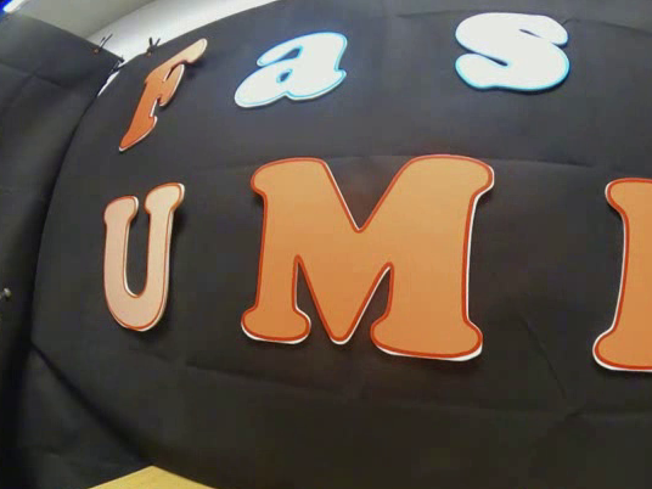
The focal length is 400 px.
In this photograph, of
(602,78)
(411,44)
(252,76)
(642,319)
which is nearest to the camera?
(642,319)

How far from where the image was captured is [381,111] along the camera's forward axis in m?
0.57

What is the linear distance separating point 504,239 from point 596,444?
0.34m

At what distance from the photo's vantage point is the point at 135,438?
0.67 metres

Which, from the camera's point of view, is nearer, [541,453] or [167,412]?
[541,453]

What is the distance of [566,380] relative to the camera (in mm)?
394

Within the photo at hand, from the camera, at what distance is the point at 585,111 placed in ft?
1.47

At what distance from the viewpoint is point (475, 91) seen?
1.705 feet

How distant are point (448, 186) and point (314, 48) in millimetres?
448

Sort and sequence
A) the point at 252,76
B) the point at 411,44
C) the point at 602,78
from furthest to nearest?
the point at 252,76
the point at 411,44
the point at 602,78

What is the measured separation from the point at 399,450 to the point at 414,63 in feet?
2.22

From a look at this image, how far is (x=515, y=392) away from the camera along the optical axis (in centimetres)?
41.6

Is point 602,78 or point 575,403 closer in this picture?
point 575,403

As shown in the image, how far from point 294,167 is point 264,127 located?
134 mm

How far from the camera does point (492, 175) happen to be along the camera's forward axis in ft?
1.56

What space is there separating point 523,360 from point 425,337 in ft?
0.43

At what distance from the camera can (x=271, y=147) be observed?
2.075 ft

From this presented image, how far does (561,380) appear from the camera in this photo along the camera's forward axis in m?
0.40

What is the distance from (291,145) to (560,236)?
1.398 feet

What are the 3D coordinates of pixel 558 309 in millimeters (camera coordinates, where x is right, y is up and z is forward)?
(284, -81, 414)

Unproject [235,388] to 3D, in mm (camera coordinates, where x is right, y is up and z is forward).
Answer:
(-152, -246, 572)

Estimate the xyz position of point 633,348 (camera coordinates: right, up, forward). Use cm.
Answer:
(38.3, -13.1, 36.6)

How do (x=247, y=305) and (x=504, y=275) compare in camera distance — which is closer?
(x=504, y=275)
